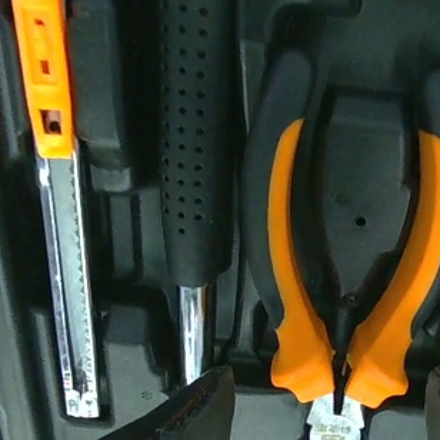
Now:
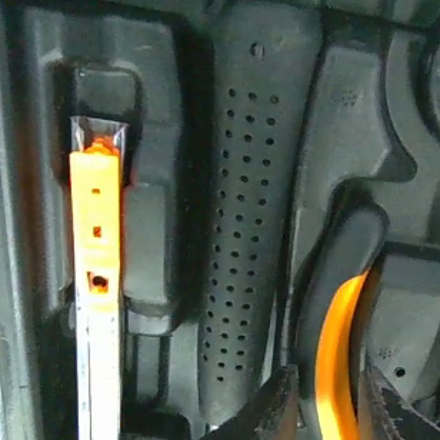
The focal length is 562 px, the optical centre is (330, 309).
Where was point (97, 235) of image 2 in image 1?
[45, 70]
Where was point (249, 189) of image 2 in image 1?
[188, 19]
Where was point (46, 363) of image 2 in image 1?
[13, 214]
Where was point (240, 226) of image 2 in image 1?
[184, 60]
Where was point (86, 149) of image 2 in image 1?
out of view
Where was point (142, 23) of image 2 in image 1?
out of view
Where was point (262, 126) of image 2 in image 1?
out of view
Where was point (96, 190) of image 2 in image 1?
[39, 21]
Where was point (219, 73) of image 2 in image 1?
out of view
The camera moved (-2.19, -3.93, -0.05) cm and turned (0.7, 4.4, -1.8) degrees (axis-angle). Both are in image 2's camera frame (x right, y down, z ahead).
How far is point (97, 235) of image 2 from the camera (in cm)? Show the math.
Same point in image 1: (45, 70)
Lens distortion: small
Without the rotation = (45, 70) rotated by (-0.7, -4.4, 1.8) degrees = (-2, 58)
Disparity in y = 58 - 235 = -177 px
Pixels from centre = 58 - 309 = -251 px
Depth = (focal length * move down - pixels from centre * move ahead) / disparity = (562 * (-3.93) - (-251) * (-0.05)) / (-177) = (-2208.66 - 12.55) / (-177) = -2221.21 / (-177) = 12.5 cm
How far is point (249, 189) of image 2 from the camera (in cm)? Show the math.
Same point in image 1: (188, 19)
Lens distortion: small
Without the rotation = (188, 19) rotated by (-0.7, -4.4, 1.8) degrees = (151, 16)
Disparity in y = 16 - 189 = -173 px
Pixels from centre = 16 - 309 = -293 px
Depth = (focal length * move down - pixels from centre * move ahead) / disparity = (562 * (-3.93) - (-293) * (-0.05)) / (-173) = (-2208.66 - 14.65) / (-173) = -2223.31 / (-173) = 12.9 cm
